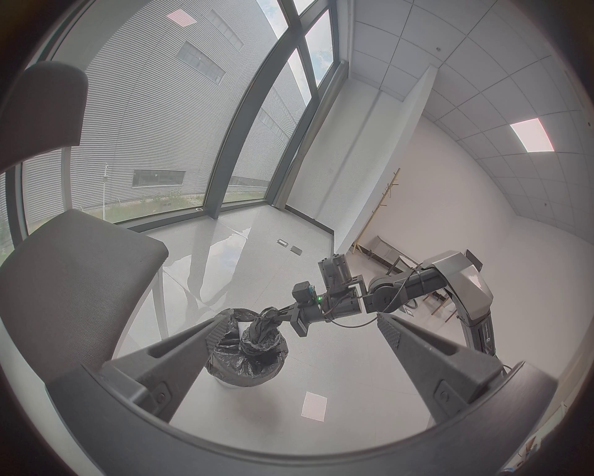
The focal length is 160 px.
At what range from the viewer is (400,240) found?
277.2cm

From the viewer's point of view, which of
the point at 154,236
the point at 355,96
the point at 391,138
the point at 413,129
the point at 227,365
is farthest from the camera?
the point at 355,96

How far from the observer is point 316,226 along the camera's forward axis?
9.917 ft

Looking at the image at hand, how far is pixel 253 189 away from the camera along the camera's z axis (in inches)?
89.37

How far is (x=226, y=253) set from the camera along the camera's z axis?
1133 mm

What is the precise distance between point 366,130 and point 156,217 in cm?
321.0

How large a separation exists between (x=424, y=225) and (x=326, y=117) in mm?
2741

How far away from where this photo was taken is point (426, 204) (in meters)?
2.47

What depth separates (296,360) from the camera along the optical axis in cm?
66.2

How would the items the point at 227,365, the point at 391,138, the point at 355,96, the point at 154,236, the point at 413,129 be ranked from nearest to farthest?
the point at 227,365, the point at 154,236, the point at 413,129, the point at 391,138, the point at 355,96

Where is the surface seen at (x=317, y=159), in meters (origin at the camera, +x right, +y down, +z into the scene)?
(0.393, -1.437, 2.735)

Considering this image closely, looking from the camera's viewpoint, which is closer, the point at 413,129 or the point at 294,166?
the point at 413,129

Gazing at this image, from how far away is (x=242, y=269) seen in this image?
3.511 ft

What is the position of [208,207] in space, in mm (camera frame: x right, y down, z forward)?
(-863, -305, 1447)

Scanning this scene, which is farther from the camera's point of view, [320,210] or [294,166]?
[320,210]

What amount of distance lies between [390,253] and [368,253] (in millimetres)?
413

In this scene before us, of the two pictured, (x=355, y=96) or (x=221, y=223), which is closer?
(x=221, y=223)

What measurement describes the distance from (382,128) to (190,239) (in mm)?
3233

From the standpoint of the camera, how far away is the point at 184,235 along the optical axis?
41.23 inches

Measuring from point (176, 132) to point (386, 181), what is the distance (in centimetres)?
194.4

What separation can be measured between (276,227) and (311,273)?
2.783ft

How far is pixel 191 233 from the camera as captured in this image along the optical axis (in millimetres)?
1114

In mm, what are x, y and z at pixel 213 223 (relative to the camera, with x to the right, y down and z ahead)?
(-763, -139, 1396)
